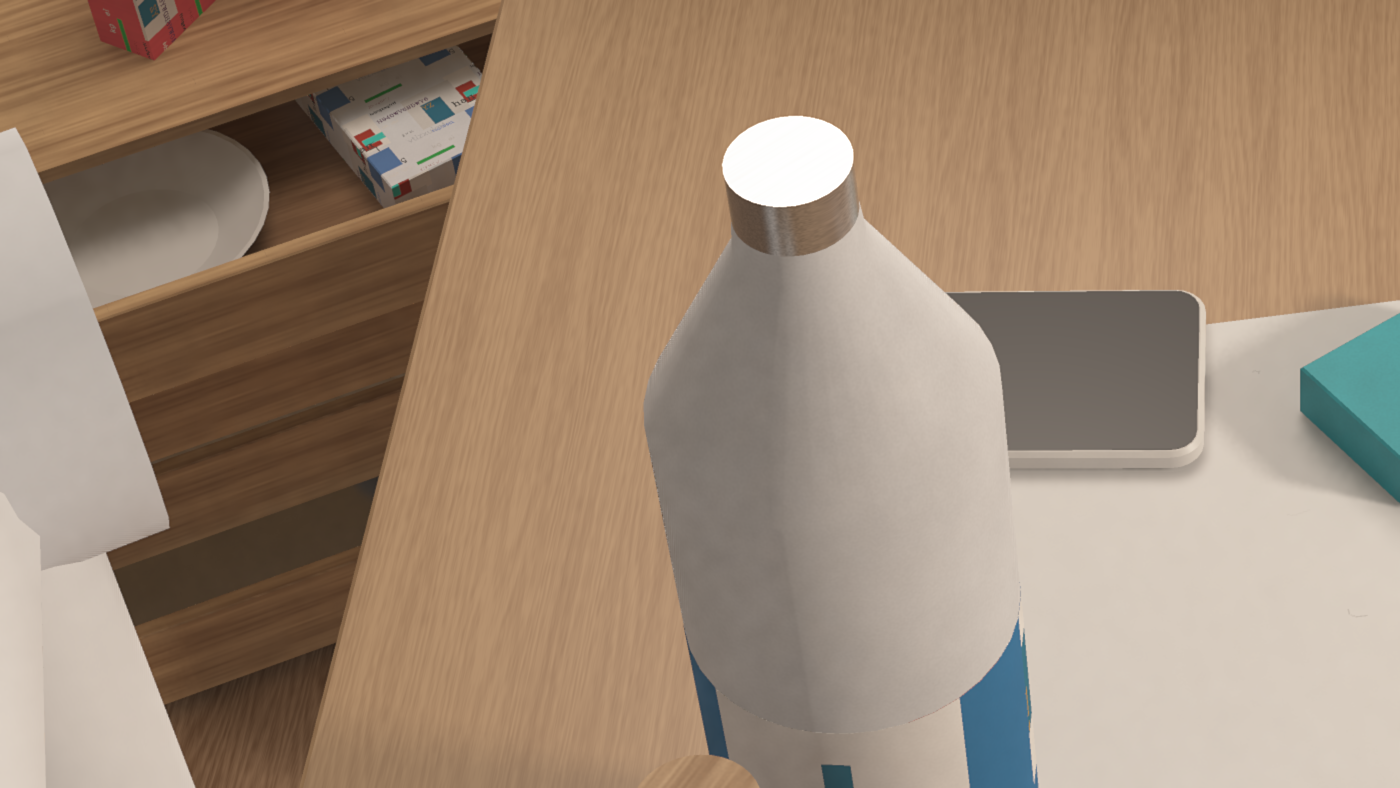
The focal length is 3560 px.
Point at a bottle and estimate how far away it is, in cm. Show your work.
Location: (839, 496)
Edges: (654, 476), (1006, 443)
Apparent size = √((1006 - 654)² + (476 - 443)²) = 354 px
True size ≈ 8.6 cm
Depth = focal length × true size / apparent size = 3560 × 8.6 / 354 = 86.5 cm
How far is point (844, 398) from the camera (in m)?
0.829
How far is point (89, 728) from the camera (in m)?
0.699
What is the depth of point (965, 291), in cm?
121.6
